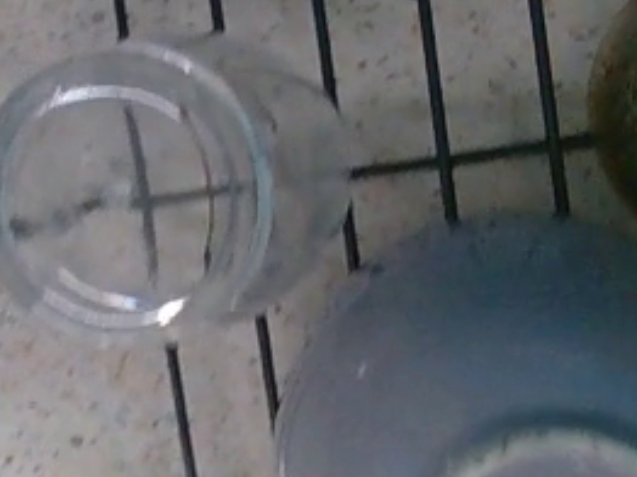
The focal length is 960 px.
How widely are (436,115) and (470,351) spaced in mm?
88

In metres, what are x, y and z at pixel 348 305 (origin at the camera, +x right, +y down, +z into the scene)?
(0.006, 0.015, 0.218)

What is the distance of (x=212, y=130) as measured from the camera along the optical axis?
0.165 m

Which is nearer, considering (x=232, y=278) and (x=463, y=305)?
(x=232, y=278)

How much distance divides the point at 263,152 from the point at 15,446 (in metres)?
0.163

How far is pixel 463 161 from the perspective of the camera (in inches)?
10.29

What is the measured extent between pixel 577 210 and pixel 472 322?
0.256 feet

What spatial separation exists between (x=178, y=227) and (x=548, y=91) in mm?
126

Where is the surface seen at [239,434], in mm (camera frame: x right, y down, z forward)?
(-23, 56, 276)

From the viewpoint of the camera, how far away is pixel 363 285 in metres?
0.221

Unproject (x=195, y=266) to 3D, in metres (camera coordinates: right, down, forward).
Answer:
(-0.022, 0.005, 0.170)

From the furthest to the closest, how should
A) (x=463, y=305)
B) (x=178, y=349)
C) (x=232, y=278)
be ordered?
(x=178, y=349) → (x=463, y=305) → (x=232, y=278)

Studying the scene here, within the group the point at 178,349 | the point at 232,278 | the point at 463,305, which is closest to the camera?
the point at 232,278

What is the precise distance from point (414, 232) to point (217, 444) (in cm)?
8.3

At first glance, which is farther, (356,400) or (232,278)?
(356,400)

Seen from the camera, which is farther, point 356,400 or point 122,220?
point 356,400

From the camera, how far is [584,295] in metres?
0.198

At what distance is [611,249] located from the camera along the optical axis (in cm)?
21.1

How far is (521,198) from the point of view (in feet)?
0.863

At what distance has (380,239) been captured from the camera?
26.7 cm

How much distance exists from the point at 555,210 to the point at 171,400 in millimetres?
118

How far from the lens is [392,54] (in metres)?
0.263

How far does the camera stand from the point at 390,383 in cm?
19.7
